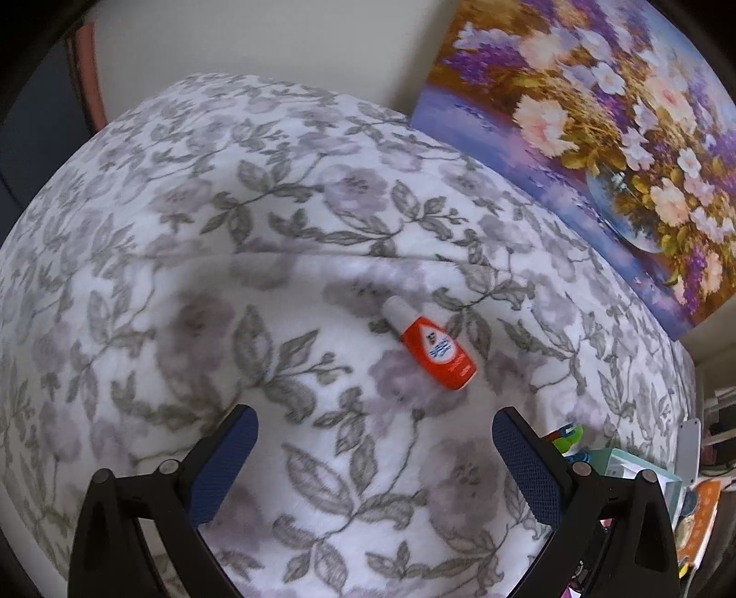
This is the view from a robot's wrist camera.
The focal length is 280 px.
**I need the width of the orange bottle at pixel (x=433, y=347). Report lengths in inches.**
Roughly 1.0 in

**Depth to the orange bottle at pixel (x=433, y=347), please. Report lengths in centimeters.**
Roughly 17.3 cm

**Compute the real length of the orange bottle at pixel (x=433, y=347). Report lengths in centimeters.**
Roughly 7.4 cm

